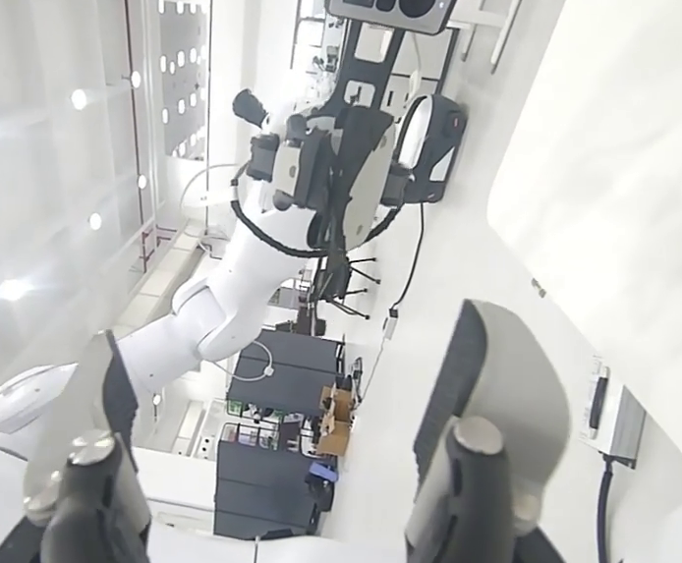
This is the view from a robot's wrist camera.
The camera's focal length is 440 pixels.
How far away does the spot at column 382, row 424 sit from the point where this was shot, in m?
3.607 meters.

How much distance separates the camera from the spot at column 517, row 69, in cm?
241.5 centimeters.

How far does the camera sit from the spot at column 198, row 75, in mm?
6989 millimeters.

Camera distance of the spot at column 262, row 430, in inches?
185.7 inches.

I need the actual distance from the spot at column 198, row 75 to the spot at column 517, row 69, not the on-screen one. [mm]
5997 millimeters.

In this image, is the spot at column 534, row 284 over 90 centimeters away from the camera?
Yes.

